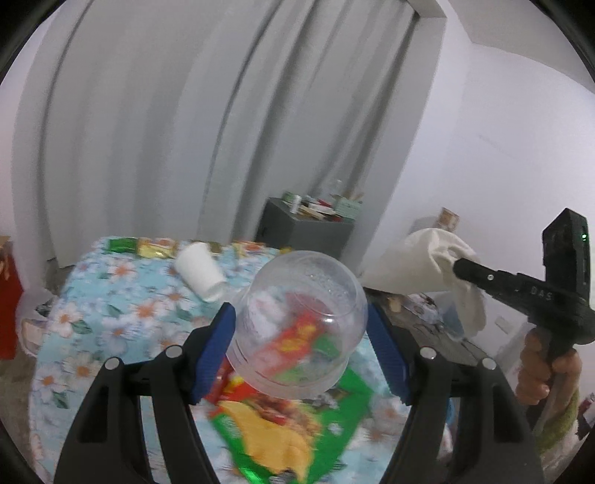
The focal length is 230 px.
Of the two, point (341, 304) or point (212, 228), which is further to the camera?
point (212, 228)

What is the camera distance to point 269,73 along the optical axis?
0.888 meters

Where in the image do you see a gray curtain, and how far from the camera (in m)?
[186, 112], 0.835 m

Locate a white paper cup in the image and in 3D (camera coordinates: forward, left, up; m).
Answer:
(201, 272), at (0.331, 0.148, -0.033)

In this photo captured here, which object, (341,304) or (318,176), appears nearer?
(341,304)

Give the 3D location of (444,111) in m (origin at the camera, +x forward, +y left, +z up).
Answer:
(1.268, -1.156, 1.092)

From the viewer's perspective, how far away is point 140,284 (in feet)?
1.010

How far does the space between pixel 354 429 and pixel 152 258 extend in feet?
1.424

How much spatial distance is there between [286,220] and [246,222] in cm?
25.0

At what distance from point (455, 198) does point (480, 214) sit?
0.262 metres

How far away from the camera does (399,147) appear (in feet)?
4.444

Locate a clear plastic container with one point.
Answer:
[298, 324]

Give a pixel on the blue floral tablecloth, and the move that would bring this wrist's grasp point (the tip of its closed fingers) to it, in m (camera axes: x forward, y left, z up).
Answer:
(112, 298), offset (0.124, 0.277, -0.037)

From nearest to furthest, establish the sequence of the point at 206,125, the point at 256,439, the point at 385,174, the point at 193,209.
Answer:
the point at 256,439
the point at 206,125
the point at 193,209
the point at 385,174

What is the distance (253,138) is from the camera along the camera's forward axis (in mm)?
1035

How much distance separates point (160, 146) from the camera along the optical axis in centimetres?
85.4

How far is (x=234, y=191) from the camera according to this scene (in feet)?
3.761

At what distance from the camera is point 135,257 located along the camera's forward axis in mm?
356

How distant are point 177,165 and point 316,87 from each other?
910 millimetres

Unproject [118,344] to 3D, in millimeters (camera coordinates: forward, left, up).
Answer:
(202, 222, -116)

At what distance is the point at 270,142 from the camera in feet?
3.643
